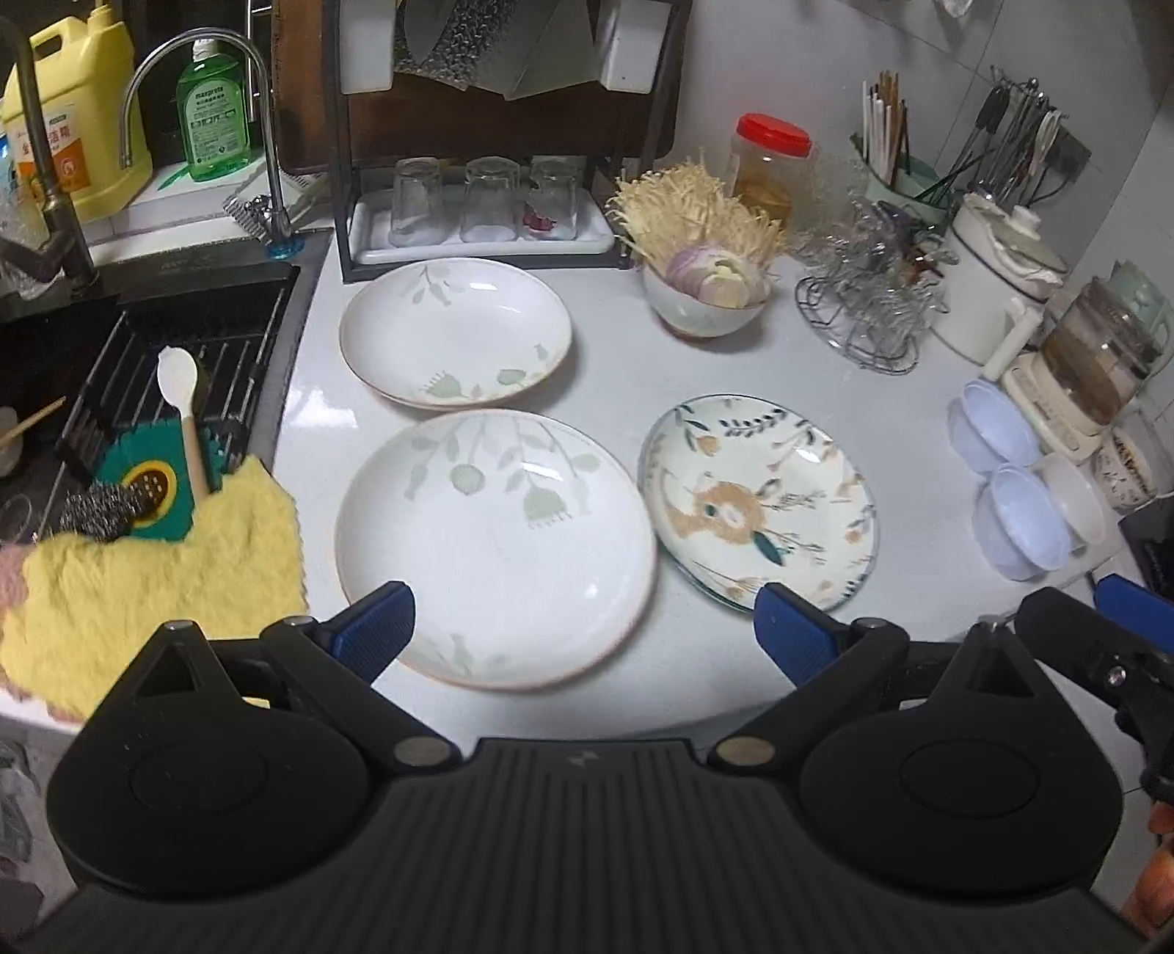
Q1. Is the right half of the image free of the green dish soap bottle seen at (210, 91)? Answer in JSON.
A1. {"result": "yes"}

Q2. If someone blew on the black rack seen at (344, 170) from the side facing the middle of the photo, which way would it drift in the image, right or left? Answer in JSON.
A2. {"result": "left"}

